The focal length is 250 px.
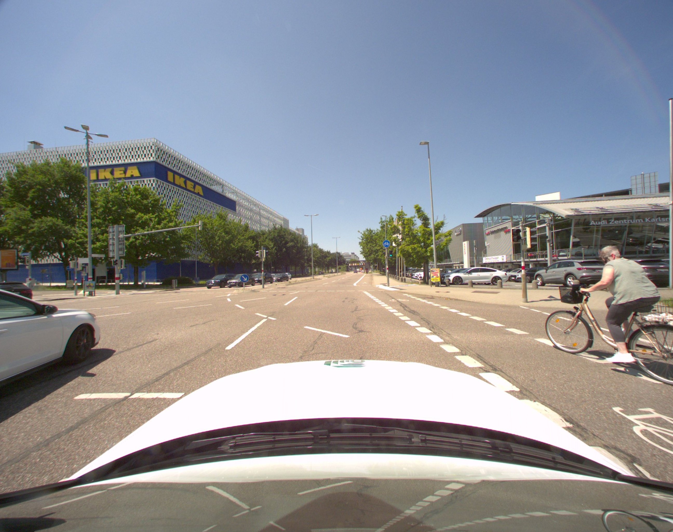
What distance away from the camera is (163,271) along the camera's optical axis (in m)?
52.5

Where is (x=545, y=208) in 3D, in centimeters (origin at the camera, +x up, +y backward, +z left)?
(671, -3052, -2472)

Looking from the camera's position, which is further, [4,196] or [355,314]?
[4,196]

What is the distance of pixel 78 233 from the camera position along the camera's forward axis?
32.3m

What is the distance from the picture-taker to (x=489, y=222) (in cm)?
4741

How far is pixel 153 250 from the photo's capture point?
3501cm

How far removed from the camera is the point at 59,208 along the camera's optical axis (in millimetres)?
36702

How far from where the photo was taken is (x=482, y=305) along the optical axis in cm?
985

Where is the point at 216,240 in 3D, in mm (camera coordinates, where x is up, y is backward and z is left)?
(4006, -42042, 20779)

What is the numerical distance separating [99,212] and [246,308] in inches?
1459

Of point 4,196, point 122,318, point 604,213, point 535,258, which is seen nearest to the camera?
point 122,318

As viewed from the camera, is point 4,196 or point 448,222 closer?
point 448,222

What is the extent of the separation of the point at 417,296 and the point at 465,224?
5490cm

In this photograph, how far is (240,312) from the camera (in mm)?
9212

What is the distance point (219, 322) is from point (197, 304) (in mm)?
5454

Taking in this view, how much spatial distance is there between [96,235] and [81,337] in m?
39.4

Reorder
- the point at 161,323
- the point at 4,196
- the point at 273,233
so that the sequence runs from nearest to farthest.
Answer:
the point at 161,323 < the point at 4,196 < the point at 273,233

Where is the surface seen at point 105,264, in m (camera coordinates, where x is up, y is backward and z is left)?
(0.09, -44.09, 41.21)

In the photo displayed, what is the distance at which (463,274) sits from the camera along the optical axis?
63.4 ft

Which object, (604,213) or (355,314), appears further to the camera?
(604,213)

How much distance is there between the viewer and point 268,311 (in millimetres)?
9288

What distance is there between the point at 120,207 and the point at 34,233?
38.1 ft

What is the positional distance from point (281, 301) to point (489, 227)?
47481 millimetres
